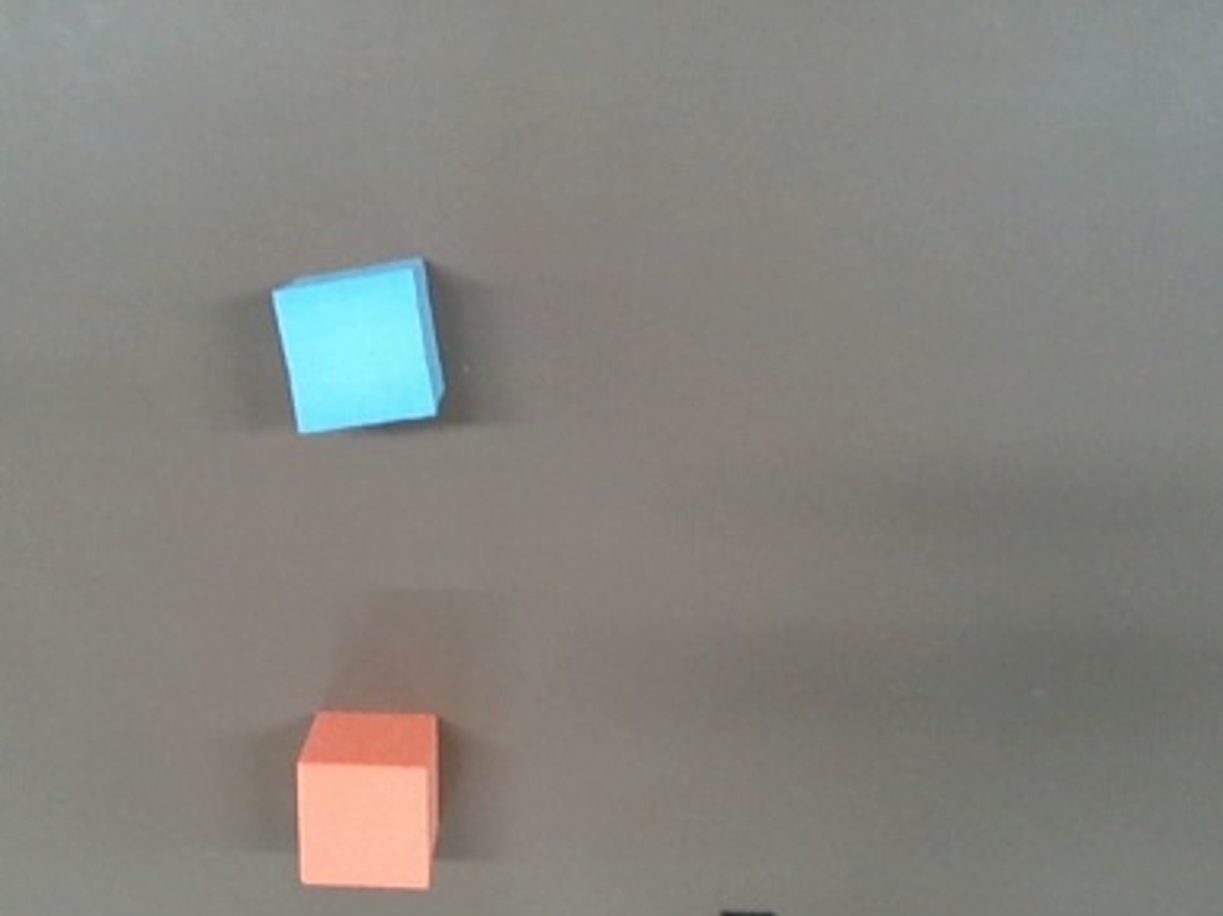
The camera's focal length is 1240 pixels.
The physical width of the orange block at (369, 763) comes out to 6.4cm.
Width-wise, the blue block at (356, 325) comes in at 6.4cm.
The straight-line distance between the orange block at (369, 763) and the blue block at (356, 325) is 20.2cm.
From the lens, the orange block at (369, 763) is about 57.4cm away.
